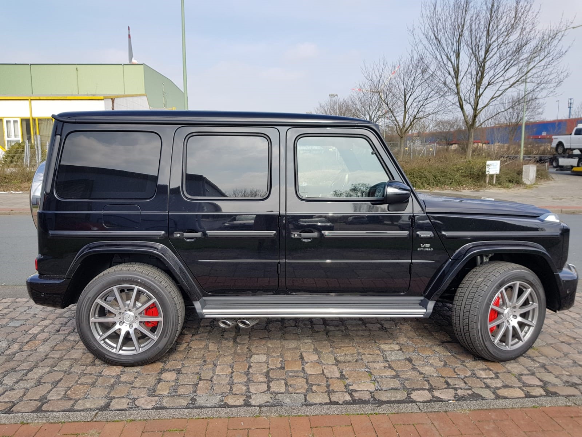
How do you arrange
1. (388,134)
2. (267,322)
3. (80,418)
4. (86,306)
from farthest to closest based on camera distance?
(388,134), (267,322), (86,306), (80,418)

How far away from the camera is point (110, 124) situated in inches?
131

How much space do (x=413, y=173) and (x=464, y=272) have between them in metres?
15.7

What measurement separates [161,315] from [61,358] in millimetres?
996

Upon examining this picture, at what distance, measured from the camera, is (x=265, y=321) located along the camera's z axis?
14.2ft

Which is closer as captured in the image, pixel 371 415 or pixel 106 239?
pixel 371 415

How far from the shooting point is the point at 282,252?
132 inches

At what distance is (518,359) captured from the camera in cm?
349

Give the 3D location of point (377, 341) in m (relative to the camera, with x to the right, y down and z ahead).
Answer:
(0.79, 1.11, 3.84)

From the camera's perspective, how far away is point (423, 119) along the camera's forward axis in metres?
22.0

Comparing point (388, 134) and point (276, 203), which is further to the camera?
point (388, 134)

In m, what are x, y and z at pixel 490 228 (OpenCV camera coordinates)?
(1.60, 0.08, 3.38)

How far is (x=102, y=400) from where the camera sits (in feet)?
9.45

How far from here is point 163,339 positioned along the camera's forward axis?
10.8 feet

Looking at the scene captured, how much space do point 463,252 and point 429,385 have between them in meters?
1.06

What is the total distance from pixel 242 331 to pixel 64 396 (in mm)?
1589

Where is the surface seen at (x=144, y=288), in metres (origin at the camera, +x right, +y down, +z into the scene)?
(-1.12, 0.54, 3.24)

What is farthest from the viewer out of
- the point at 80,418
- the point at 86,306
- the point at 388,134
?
the point at 388,134

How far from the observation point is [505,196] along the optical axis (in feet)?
54.3

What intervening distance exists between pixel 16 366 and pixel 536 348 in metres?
4.33

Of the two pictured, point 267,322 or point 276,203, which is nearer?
point 276,203

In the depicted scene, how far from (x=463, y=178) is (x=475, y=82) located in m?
4.40

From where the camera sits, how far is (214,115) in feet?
11.1
